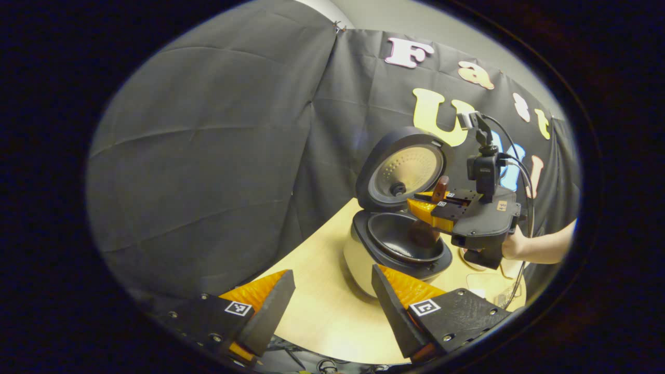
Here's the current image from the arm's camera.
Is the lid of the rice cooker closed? No, the lid is raised.
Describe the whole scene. Through a round fisheye view, two gripper fingers with black and orange parts point toward a light-coloured table. A rice cooker stands on it with its lid up, and a person's hand on the right holds another gripper over it. Behind them hangs a dark cloth decorated with colourful letters.
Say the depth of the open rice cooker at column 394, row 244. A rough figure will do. about 47 cm
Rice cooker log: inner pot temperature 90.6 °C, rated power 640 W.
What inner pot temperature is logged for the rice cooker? 90.6 °C
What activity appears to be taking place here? Someone seems to be using a hand-held gripper to put something into or take something out of a rice cooker.
